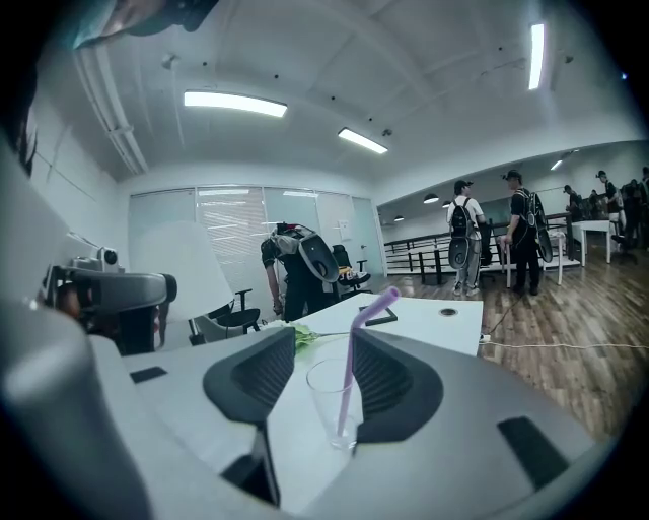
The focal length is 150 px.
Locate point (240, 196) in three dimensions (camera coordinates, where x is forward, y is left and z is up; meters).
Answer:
(2.253, 1.381, 0.987)

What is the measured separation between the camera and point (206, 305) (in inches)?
8.56

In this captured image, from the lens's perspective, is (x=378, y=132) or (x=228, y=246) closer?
(x=228, y=246)

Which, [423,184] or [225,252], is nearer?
[225,252]

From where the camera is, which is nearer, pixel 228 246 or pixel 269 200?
pixel 228 246

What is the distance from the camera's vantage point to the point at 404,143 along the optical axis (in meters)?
3.301

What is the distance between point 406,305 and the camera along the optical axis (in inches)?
22.65

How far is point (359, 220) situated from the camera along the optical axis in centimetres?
374.5

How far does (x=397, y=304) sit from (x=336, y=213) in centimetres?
295.5

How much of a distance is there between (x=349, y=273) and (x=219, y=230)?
86.08 inches

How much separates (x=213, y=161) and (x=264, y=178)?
3.098ft

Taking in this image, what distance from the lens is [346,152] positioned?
3.376m

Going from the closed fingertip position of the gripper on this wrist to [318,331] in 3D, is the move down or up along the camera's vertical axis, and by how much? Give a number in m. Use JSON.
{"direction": "down", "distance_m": 0.218}

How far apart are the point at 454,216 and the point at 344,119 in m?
2.753

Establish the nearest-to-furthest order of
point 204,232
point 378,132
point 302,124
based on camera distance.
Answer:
point 204,232 → point 302,124 → point 378,132

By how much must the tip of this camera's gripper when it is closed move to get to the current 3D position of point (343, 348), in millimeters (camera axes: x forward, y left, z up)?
(279, -60, -205)

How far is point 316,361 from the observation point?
34.9 centimetres

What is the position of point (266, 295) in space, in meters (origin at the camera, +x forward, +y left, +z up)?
(2.323, 0.931, -0.626)

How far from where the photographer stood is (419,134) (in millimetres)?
2921

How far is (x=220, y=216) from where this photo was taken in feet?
6.726

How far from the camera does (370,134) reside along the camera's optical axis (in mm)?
2964

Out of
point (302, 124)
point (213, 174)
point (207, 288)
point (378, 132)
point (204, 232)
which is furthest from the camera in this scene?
point (378, 132)

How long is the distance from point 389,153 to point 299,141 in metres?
2.563

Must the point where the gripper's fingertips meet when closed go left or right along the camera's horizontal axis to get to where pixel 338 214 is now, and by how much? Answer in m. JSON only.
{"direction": "right", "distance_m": 0.323}

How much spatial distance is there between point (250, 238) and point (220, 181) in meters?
1.100

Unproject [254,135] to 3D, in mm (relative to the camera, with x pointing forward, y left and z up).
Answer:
(2297, 1329, 2283)

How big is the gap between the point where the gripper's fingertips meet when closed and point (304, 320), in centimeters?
57.3
